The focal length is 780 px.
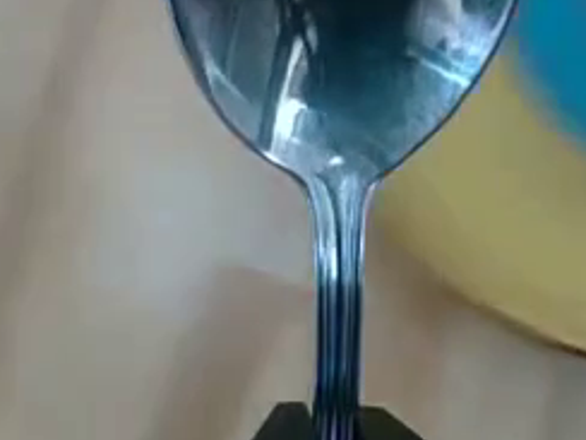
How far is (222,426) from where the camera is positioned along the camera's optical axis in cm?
25.5

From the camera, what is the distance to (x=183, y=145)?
25.8 cm

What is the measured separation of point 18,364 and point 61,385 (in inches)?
0.59

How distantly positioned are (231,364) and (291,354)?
21 mm

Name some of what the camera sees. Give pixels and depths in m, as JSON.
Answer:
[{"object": "metal spoon", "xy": [344, 8], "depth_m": 0.095}]

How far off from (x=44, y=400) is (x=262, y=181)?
0.101m

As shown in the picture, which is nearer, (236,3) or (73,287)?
(236,3)

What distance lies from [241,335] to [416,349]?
0.212 ft

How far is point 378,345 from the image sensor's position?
10.80 inches

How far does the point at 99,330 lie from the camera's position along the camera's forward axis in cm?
24.4

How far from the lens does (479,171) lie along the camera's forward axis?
257mm

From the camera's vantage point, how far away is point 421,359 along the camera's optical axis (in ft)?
0.911

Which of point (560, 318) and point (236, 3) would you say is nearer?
point (236, 3)

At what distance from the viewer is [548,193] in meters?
0.265

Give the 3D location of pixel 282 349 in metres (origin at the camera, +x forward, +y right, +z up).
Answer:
(0.263, -0.004, -0.045)

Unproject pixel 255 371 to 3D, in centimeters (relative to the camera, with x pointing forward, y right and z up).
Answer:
(26.0, -1.3, -5.1)

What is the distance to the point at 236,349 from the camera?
0.847 feet
